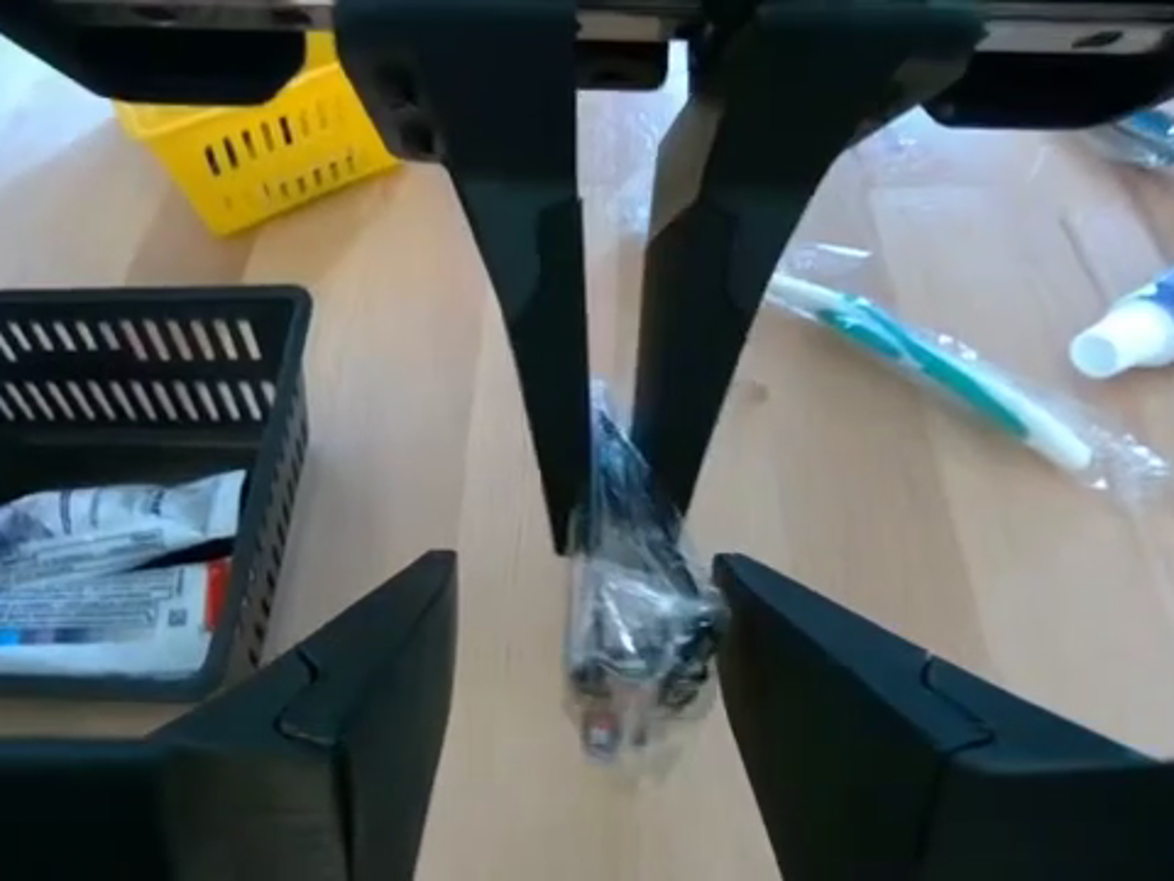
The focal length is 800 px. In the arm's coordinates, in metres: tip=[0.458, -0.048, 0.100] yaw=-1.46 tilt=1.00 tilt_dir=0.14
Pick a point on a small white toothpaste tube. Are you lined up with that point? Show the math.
Small white toothpaste tube: pixel (57, 537)
Going straight down, the gripper lands at: (582, 587)
Error right in the image ≈ -0.138 m
Error up in the image ≈ 0.061 m
Image right, in the arm's axes = (cos(yaw), sin(yaw)) = (cos(-1.46), sin(-1.46)) = (0.111, -0.994)
Image up, in the arm's axes = (-sin(yaw), cos(yaw)) = (0.994, 0.111)
Move = error right * image right + error up * image up = -0.138 * (0.111, -0.994) + 0.061 * (0.994, 0.111) = (0.045, 0.144) m
Goal = tip + move = (0.458, -0.048) + (0.045, 0.144) = (0.503, 0.096) m
Distance to move = sqrt(0.045^2 + 0.144^2) = 0.151 m
Lined up (within 0.02 m)? 0.151 >= 0.02, so no
